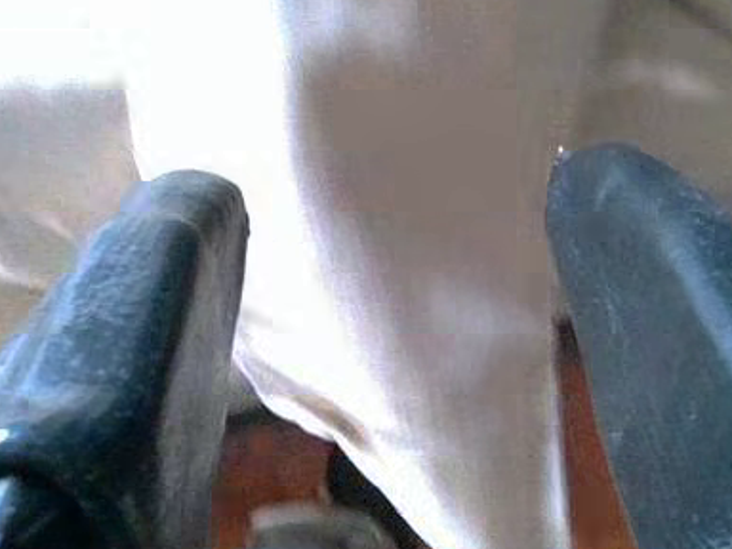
Q1. Tell me how far into the scene the point at (595, 363) sits, measured from the camera.
1: 8.5 centimeters
2: 14.7 centimeters
3: 4.9 centimeters
4: 2.8 centimeters
A1. 1

Q2. depth from camera for the point at (94, 349)
1: 11.9 centimeters
2: 5.9 centimeters
A2. 2

Q3. Let me know whether the point at (218, 429) is farther from the camera than 20 centimeters.
1: Yes
2: No
A3. 2

Q4. How far is the point at (650, 408) to the point at (94, 349)?
1: 8.0 centimeters
2: 4.9 centimeters
3: 13.1 centimeters
A4. 2

Q5. What's the depth of the point at (679, 511) in this frame?
1: 6.5 centimeters
2: 4.3 centimeters
A5. 1

Q6. Depth reading at the point at (170, 262)?
1: 4.2 centimeters
2: 6.8 centimeters
A6. 2

Q7. How far into the scene is the point at (628, 443), counting from the camera?
1: 4.0 centimeters
2: 7.5 centimeters
3: 2.2 centimeters
A7. 2

Q8. Tell me if the point at (650, 408) is nearer to the camera than 10 centimeters.
1: No
2: Yes
A8. 2

